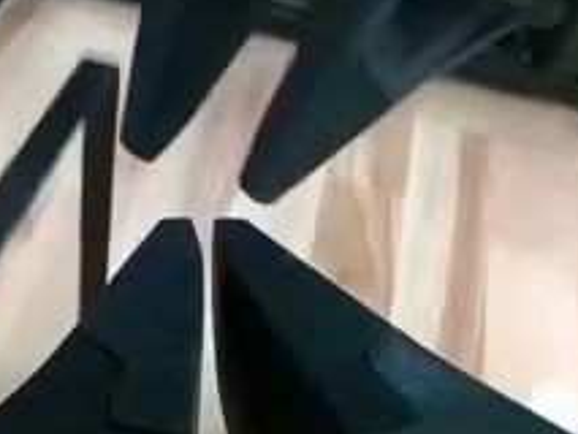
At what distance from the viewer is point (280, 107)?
176 millimetres

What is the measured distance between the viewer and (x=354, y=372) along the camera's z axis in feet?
0.23

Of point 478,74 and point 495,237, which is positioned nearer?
point 495,237

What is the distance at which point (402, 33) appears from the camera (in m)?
0.18

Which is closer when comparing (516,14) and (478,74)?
(516,14)

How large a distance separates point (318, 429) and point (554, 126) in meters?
0.52

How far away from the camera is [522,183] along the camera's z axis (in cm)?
51.9

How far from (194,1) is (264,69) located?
14.05 inches

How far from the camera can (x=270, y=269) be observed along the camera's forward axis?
91mm

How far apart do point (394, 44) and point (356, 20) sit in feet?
0.05

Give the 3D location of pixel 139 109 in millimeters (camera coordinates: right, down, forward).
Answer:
(-33, -23, 191)

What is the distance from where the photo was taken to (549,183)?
523 millimetres

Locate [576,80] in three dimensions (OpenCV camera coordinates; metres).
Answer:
(0.171, -0.085, 0.566)

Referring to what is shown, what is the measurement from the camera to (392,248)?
0.47 m

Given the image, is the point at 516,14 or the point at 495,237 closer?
the point at 516,14

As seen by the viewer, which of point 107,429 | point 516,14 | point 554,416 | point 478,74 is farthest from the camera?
point 478,74

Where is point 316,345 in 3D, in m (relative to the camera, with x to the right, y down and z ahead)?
(0.002, 0.010, 0.076)

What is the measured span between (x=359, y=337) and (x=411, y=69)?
12.3 centimetres

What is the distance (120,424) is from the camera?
62mm

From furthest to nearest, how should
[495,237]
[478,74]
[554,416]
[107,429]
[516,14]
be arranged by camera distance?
[478,74]
[495,237]
[554,416]
[516,14]
[107,429]

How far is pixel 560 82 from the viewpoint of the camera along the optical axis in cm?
56.6

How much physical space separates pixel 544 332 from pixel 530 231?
0.07 metres
